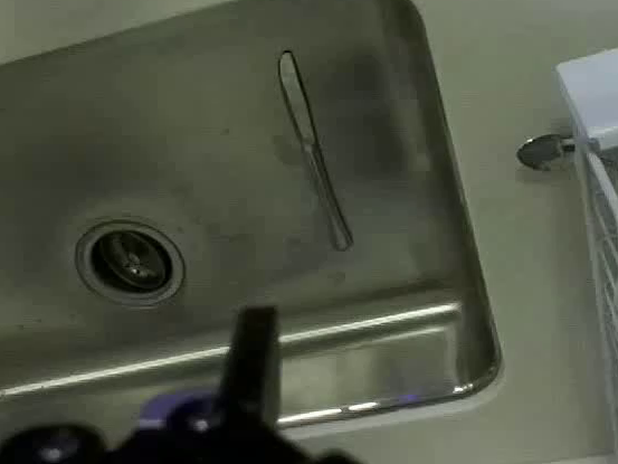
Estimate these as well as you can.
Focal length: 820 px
> Say whether the spot at (29, 332) sits closer to the lens than the spot at (596, 405) does. Write 1 for yes and 0 for no.
0
> Range to the spot at (576, 327)?
0.731 meters.
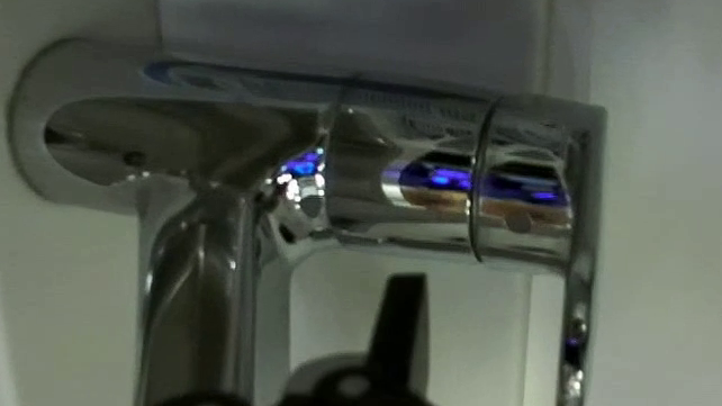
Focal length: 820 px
> Say whether the spot at (218, 385) sits closer to the lens than the spot at (100, 90) does. Write 1 for yes and 0 for no.
1
> Range to the spot at (466, 189)?
0.236 meters.
